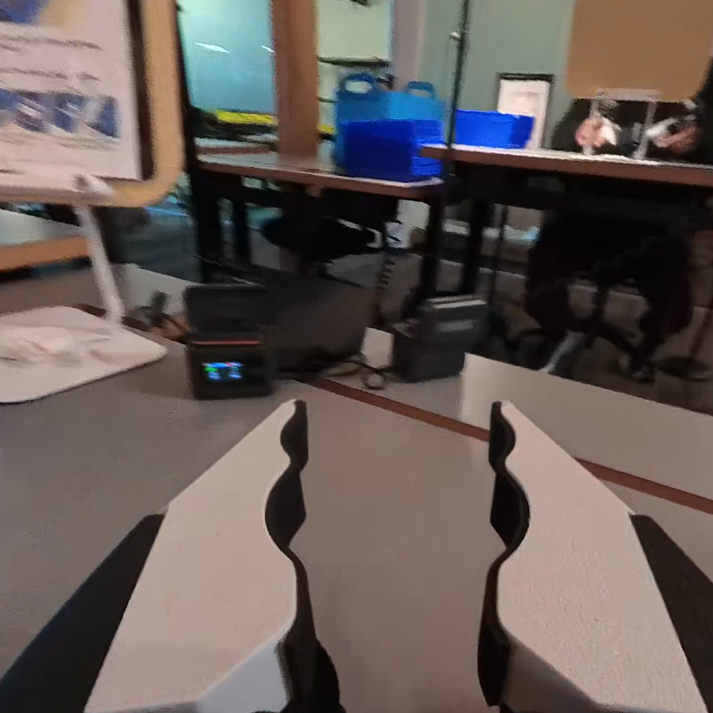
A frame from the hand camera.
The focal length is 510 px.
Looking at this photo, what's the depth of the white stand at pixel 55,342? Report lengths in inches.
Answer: 22.3 in
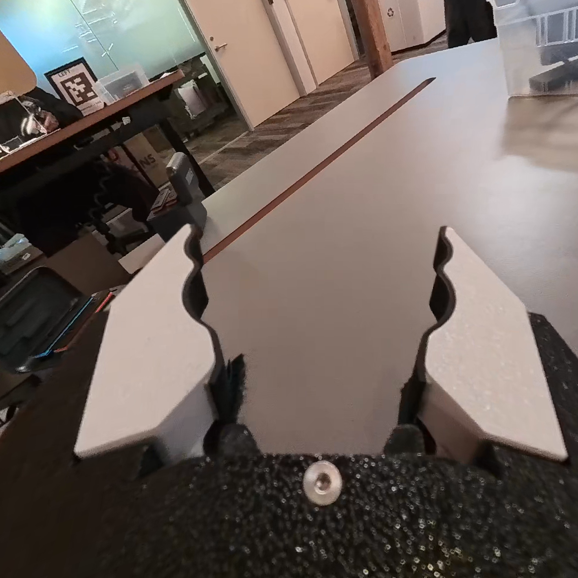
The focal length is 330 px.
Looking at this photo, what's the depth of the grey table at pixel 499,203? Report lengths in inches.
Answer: 9.0 in
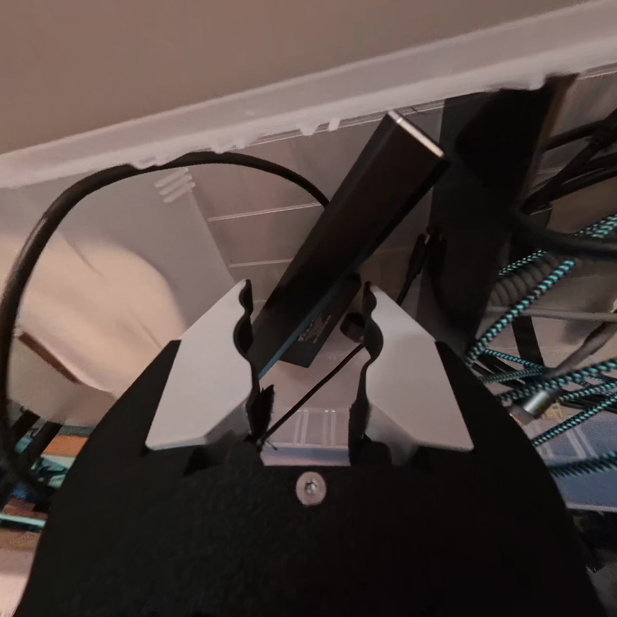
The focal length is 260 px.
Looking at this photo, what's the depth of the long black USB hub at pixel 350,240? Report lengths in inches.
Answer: 3.8 in
